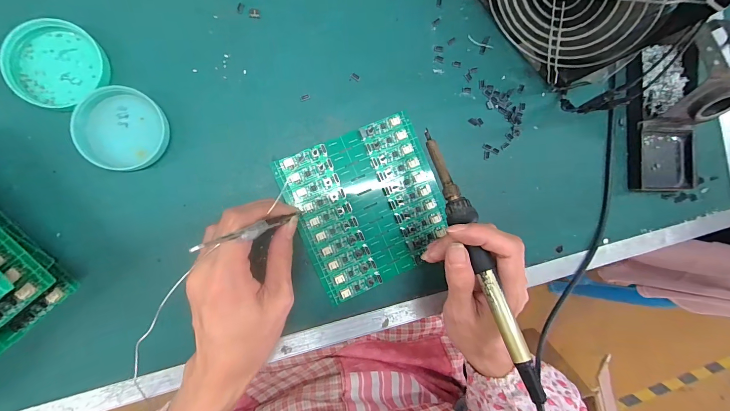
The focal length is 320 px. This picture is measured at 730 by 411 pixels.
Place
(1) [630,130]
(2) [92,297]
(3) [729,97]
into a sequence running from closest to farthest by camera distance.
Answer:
(2) [92,297]
(3) [729,97]
(1) [630,130]

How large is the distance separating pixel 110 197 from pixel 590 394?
1021mm

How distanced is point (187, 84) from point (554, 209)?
37.0 cm

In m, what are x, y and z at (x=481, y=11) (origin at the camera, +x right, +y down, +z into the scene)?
(0.114, -0.189, 0.311)

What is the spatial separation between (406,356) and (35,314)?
368 mm

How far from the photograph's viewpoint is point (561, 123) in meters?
0.327

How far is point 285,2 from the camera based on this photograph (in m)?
0.284

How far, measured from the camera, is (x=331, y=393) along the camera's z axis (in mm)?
367

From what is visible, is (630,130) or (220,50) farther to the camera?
(630,130)

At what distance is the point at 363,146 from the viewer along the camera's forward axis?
0.965 feet

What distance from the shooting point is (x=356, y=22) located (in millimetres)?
298

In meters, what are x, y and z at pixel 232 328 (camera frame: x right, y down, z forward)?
(-0.084, 0.078, 0.203)

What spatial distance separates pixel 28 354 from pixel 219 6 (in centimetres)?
32.1

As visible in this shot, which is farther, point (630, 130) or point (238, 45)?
point (630, 130)

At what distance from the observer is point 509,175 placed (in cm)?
32.0

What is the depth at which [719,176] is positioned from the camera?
35.7cm

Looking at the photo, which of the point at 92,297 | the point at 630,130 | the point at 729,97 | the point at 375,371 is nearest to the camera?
the point at 92,297

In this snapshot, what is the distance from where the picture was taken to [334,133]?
290 mm

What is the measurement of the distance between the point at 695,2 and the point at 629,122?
15.9 cm

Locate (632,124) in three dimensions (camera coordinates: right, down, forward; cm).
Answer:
(27.9, -8.5, 33.2)

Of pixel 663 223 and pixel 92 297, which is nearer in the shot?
pixel 92 297

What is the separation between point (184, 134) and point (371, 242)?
0.187m

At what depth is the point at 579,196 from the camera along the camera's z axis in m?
0.333
